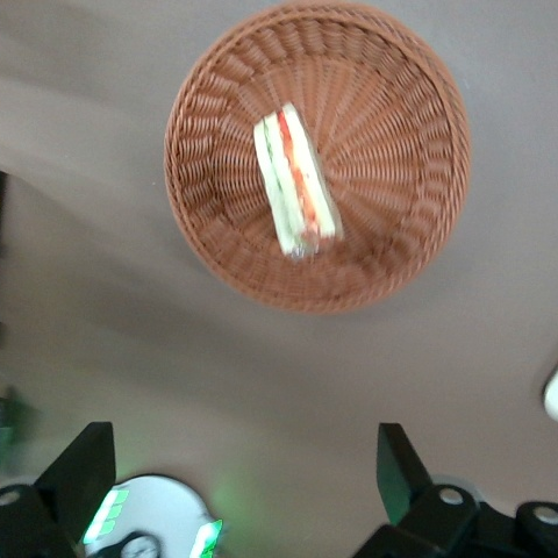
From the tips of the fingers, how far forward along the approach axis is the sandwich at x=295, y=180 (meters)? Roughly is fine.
0.26
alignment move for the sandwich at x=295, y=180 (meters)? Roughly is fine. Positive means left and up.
[-0.02, +0.10]
